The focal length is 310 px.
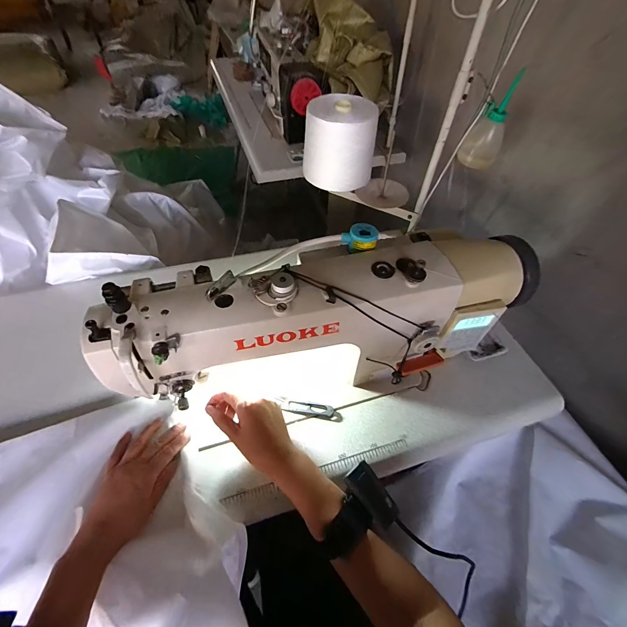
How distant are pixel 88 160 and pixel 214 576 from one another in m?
1.352

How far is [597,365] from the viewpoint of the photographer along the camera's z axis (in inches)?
39.69

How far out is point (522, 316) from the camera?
102.3 centimetres

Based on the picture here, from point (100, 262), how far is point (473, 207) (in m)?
1.034

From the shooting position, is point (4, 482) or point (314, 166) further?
point (314, 166)

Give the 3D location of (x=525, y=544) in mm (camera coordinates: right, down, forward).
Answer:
(393, 428, 581)

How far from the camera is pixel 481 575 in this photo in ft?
1.835

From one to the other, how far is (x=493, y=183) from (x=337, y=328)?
81.0 cm

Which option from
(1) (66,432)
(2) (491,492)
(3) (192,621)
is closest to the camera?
(3) (192,621)

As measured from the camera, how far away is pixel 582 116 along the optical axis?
25.62 inches

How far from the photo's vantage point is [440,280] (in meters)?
0.401

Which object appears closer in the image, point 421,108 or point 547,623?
point 547,623

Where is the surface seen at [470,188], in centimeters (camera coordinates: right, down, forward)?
(49.2, -39.3, 98.4)

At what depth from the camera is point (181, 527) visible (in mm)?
405

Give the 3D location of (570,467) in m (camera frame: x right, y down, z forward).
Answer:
(0.529, 0.316, 0.646)

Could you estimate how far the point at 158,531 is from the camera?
0.402 meters

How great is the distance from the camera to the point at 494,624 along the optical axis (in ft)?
1.708

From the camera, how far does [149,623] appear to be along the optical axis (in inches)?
14.23

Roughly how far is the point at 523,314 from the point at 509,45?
77.1 centimetres

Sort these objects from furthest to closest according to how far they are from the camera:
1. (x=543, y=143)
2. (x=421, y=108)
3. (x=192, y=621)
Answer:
(x=421, y=108), (x=543, y=143), (x=192, y=621)

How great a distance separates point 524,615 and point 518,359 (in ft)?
1.378

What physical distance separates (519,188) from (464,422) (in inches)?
25.69

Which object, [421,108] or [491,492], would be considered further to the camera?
[421,108]
